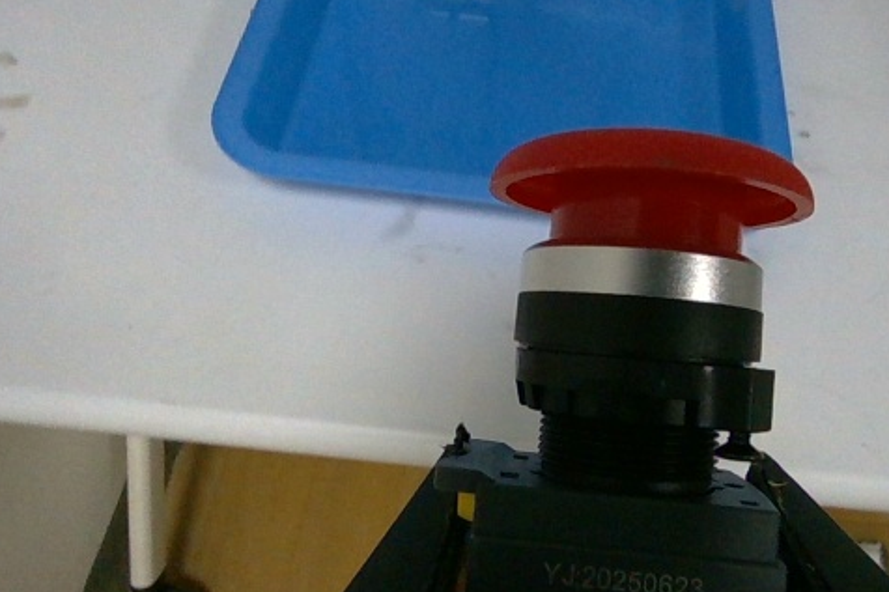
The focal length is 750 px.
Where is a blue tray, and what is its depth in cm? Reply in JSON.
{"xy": [376, 79], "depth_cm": 38.6}
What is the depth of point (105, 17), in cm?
39.2
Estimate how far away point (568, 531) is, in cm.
7.2
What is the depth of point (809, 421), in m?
0.32
